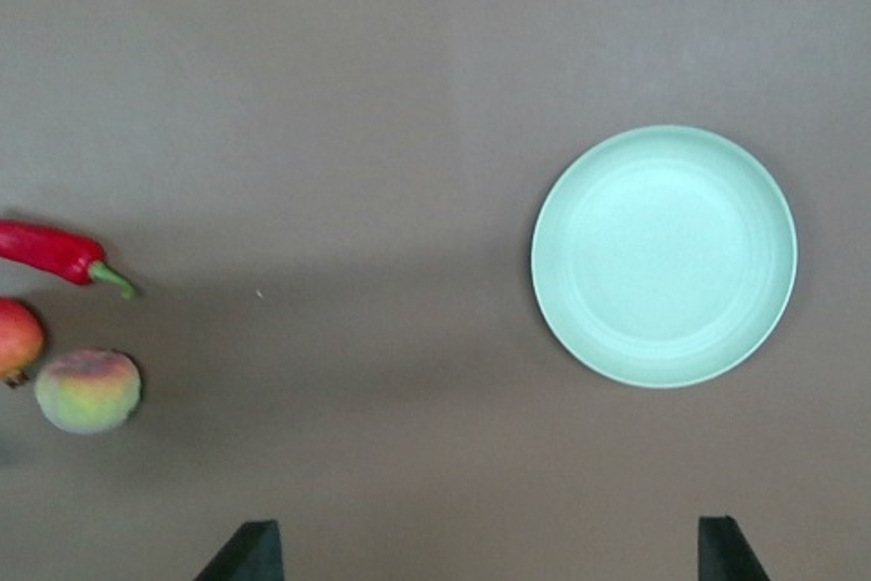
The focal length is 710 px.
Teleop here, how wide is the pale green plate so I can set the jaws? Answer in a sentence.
I'd put it at 22.1 cm.
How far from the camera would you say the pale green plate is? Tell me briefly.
Somewhere near 61.0 cm.
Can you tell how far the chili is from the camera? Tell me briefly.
About 62.1 cm.
